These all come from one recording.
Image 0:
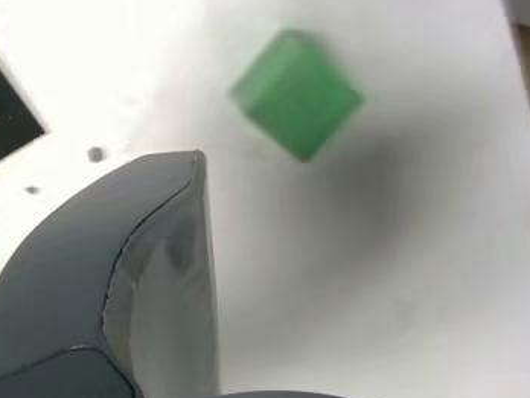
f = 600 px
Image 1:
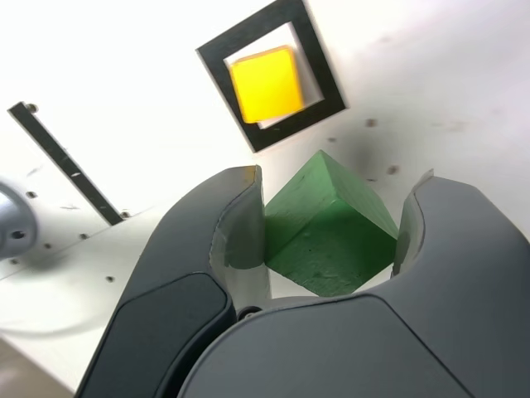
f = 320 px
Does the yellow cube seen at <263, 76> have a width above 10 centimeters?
No
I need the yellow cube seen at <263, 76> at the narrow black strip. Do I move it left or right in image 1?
Left
